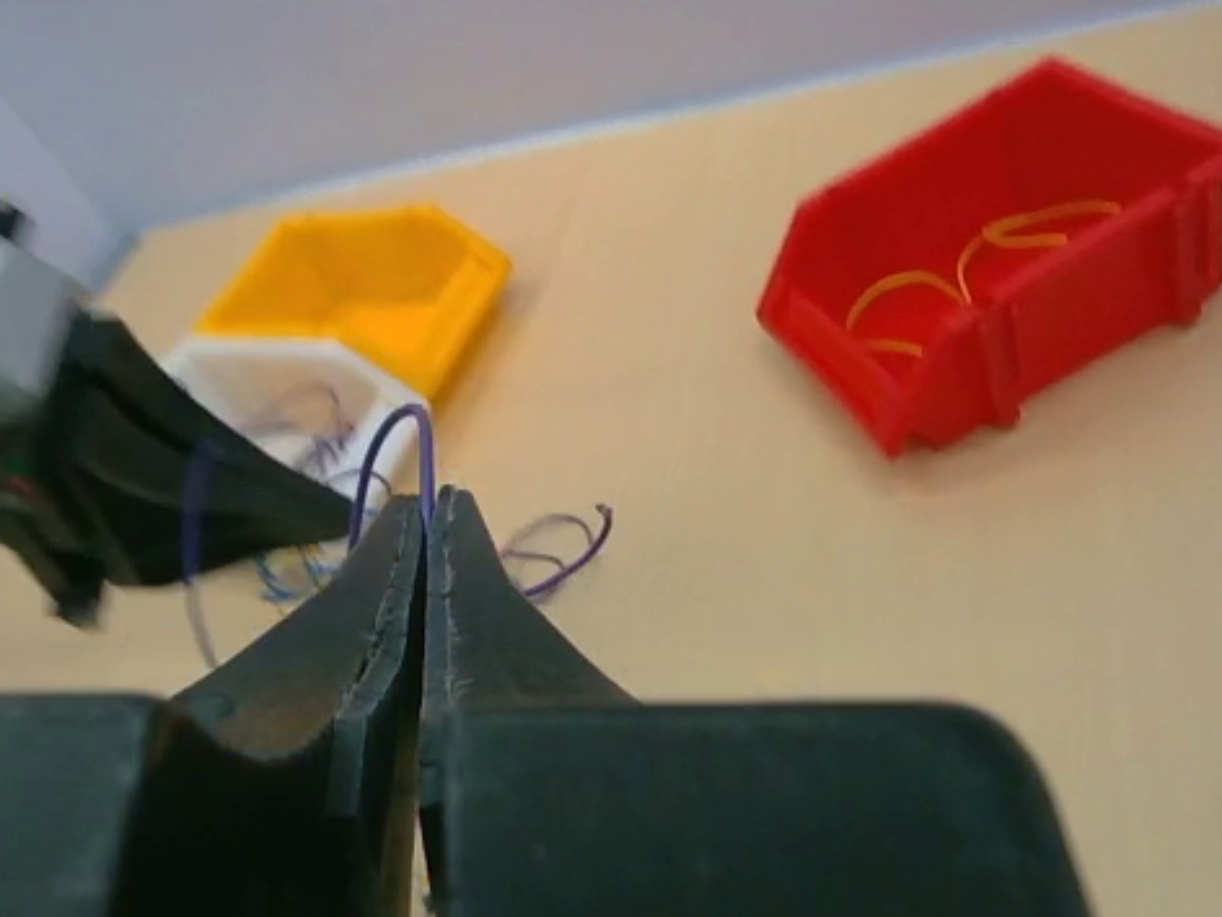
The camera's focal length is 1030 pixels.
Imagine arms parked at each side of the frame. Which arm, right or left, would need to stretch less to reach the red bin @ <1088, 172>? Right
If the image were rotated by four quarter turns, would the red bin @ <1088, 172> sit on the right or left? Right
